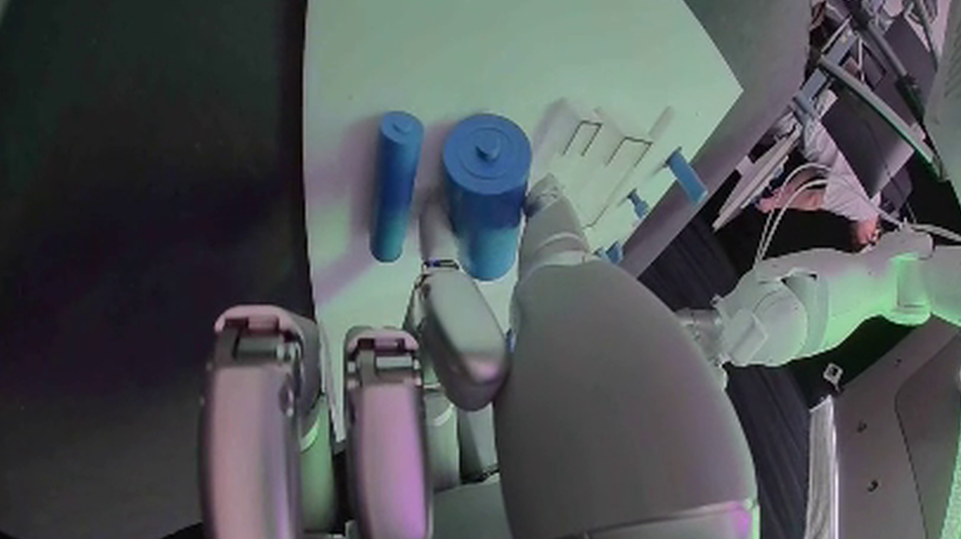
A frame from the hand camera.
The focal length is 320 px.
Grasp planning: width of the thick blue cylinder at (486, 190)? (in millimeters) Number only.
29
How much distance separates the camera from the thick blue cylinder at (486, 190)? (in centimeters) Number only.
10.8
